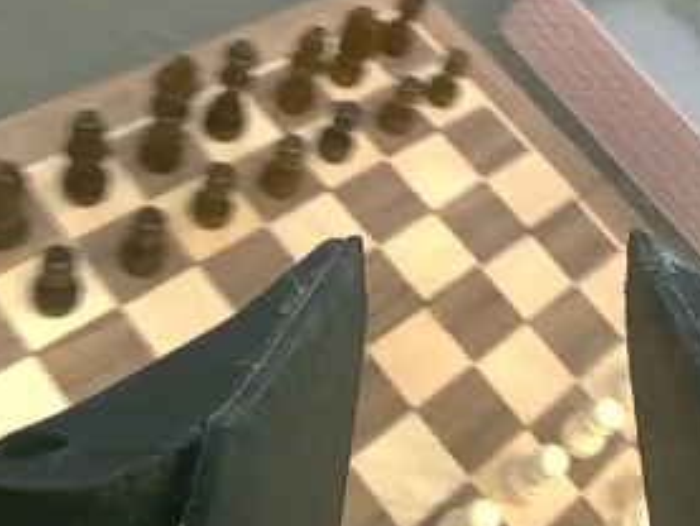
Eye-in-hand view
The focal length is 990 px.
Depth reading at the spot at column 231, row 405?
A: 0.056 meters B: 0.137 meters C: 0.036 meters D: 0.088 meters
D
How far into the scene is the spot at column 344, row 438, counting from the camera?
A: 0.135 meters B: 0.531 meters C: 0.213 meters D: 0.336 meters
A
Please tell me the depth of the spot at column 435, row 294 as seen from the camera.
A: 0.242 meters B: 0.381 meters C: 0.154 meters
B
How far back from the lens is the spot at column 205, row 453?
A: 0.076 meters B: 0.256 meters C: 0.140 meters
A
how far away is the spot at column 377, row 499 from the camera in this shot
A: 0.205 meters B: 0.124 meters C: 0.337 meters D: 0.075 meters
C
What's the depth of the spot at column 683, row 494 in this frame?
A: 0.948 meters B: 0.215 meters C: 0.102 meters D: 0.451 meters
C
